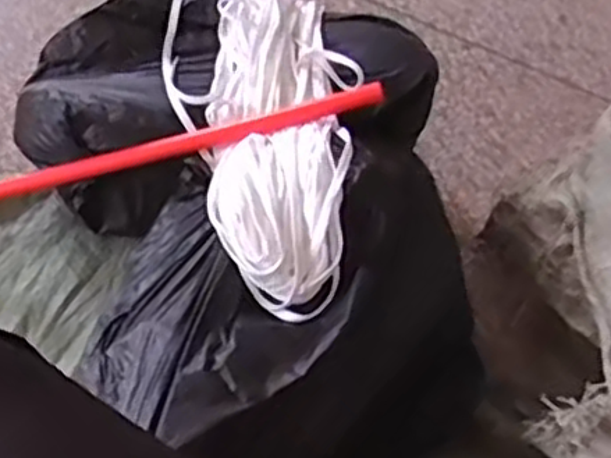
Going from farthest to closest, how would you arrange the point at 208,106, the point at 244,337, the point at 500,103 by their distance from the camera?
the point at 500,103
the point at 208,106
the point at 244,337

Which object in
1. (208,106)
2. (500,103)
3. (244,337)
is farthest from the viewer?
(500,103)

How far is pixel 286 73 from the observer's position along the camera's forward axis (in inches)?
37.54

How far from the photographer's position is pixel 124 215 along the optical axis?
0.97m

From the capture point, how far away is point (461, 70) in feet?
4.30

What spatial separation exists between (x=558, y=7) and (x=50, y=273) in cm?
93.3

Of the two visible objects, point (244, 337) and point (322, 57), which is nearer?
point (244, 337)

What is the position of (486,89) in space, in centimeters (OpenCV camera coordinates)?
(26.2, -20.4, 130.0)

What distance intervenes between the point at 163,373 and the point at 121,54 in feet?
1.56

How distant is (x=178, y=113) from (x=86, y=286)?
229mm

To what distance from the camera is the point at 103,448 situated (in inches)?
17.05

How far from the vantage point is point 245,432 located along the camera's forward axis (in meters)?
0.78

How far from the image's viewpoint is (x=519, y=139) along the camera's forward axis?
4.120 feet

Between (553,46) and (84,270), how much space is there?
0.82 m

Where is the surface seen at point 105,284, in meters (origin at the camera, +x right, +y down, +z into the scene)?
(-0.231, 0.064, 0.991)

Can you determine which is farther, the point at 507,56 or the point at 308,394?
the point at 507,56

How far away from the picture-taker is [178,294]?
78.0 cm

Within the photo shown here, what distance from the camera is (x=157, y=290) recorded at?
2.645 feet

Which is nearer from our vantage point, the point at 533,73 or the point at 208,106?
the point at 208,106

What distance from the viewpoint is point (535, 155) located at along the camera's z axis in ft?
4.00

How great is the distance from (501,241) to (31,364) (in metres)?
0.70

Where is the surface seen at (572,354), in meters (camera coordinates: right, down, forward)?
(0.276, 0.130, 0.940)

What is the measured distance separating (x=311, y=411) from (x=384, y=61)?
412 millimetres
